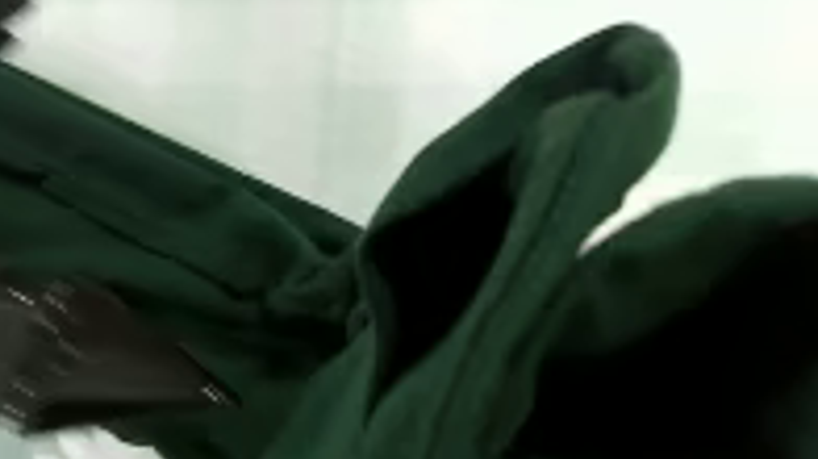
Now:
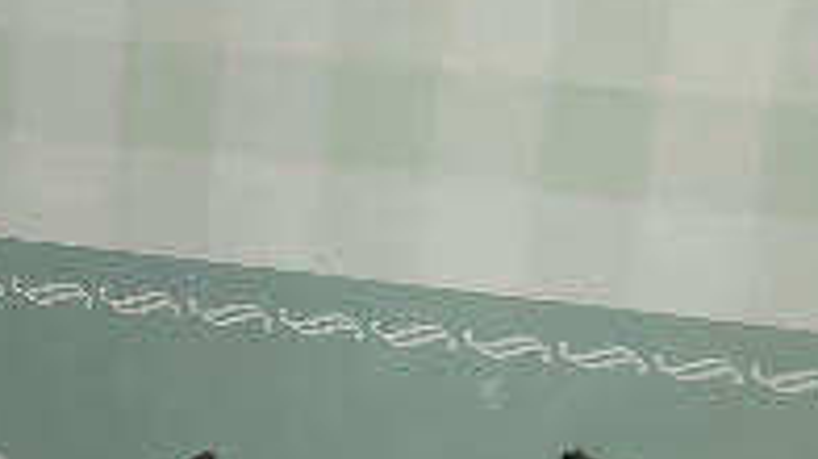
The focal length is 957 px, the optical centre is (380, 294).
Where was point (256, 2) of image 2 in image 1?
[427, 31]
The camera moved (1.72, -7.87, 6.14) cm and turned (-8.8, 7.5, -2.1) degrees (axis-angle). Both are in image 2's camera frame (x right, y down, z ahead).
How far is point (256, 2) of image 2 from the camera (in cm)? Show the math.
In image 1: (427, 31)
Lens distortion: small
Corrected for the turn = (427, 31) rotated by (8.8, -7.5, 2.1) degrees = (313, -136)
Shift in y = -136 - 2 = -138 px
Pixels from centre = -136 - 294 = -430 px
Depth = (focal length * move down - pixels from centre * move ahead) / shift = (957 * (-7.87) - (-430) * 6.14) / (-138) = (-7531.59 - (-2640.2)) / (-138) = -4891.39 / (-138) = 35.4 cm
